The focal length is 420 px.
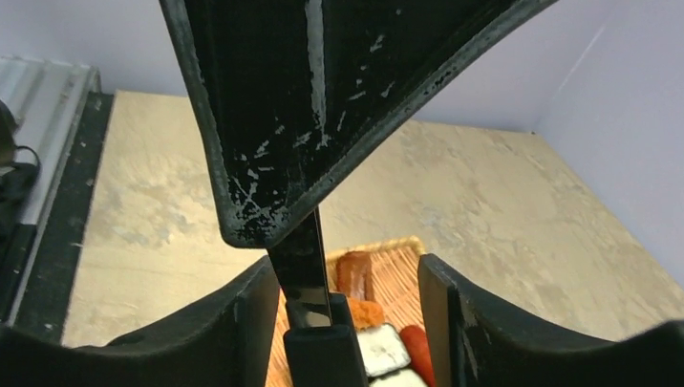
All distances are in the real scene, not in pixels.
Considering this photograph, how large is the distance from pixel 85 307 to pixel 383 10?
337mm

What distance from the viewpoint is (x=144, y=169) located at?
43.6cm

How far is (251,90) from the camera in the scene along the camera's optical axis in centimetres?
7.9

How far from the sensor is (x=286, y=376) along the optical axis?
0.305 meters

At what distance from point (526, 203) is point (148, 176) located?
1.610 ft

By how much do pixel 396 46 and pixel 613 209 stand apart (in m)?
0.702

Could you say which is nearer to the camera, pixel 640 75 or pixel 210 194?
pixel 210 194

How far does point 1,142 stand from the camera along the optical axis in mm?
258

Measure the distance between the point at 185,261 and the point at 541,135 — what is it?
0.680 metres

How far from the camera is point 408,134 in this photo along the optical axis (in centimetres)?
63.8

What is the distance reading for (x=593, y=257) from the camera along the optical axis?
534 mm

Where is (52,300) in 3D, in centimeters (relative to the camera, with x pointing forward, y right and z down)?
(31.7, -22.0, 8.1)

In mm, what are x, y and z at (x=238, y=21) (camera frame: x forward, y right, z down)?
(72, -18, -30)

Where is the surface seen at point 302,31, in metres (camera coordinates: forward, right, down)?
(0.073, -0.007, -0.028)

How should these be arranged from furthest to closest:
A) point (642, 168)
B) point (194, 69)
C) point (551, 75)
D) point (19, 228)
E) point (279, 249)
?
point (551, 75) > point (642, 168) > point (19, 228) > point (279, 249) > point (194, 69)

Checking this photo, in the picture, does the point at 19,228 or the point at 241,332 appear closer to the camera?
the point at 241,332

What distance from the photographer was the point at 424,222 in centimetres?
49.3

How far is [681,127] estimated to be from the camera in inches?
21.79

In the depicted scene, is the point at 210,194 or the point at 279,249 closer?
the point at 279,249

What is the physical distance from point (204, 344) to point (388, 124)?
0.052 meters

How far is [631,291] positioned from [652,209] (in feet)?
0.503

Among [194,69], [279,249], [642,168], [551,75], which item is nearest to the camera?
[194,69]

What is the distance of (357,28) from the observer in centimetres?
7.3
